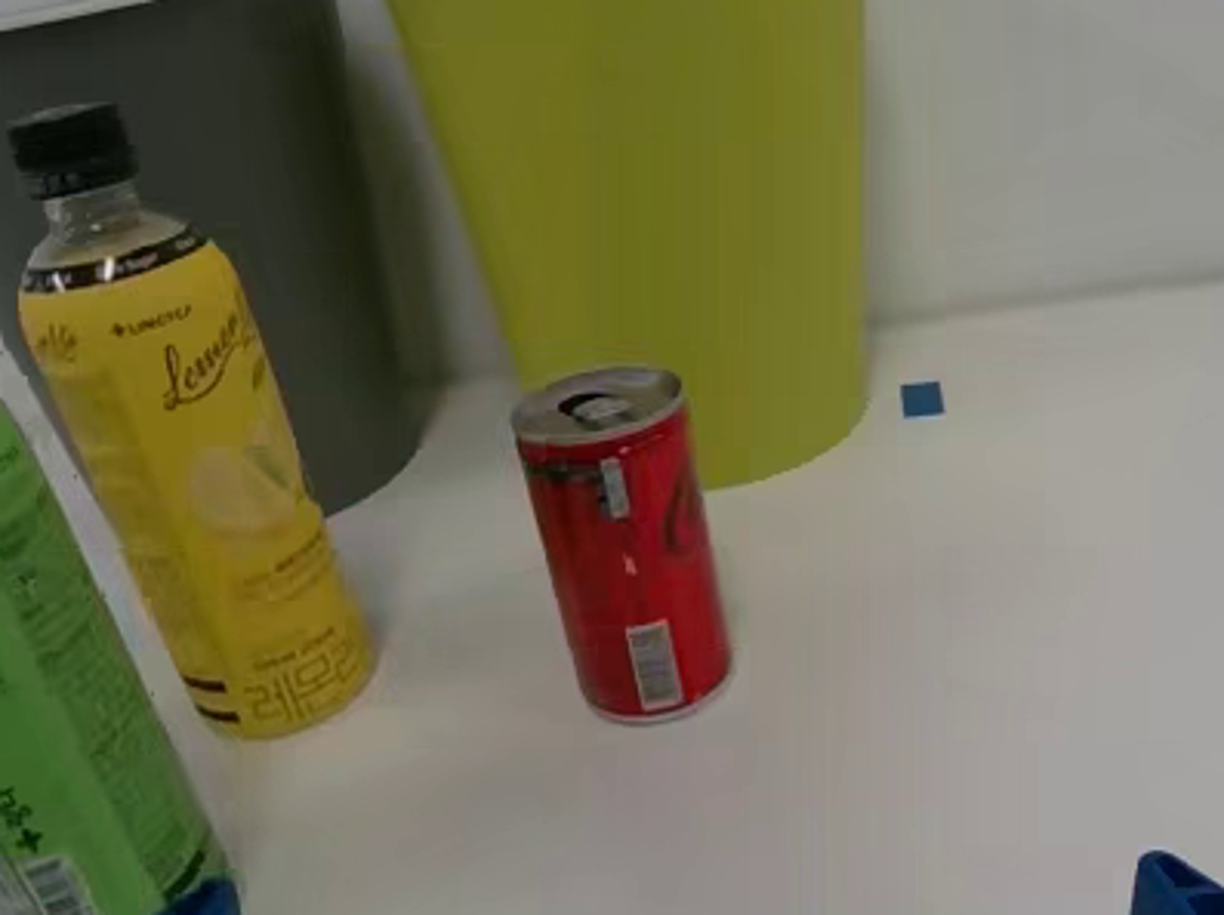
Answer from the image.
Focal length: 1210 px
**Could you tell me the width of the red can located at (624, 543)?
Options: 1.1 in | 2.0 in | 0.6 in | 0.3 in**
2.0 in

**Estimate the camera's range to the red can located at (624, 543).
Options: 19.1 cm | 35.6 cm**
35.6 cm

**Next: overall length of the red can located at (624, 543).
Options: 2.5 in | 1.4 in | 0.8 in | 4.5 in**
4.5 in

